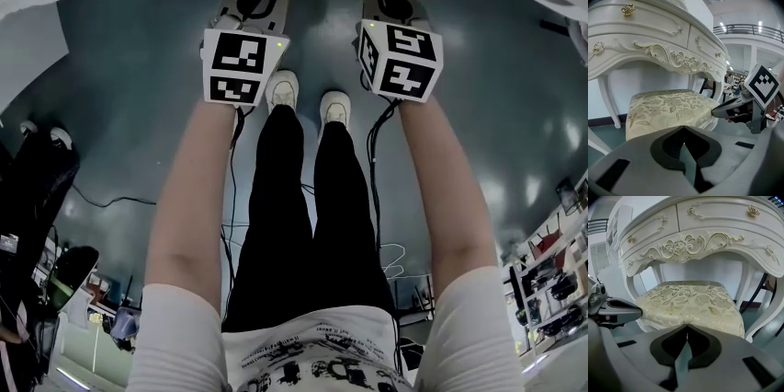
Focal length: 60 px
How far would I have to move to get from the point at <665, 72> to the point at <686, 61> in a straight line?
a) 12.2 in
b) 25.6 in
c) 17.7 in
c
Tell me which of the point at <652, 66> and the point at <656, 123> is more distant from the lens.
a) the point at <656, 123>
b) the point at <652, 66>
b
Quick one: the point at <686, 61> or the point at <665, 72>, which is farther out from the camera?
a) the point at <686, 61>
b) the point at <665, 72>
b
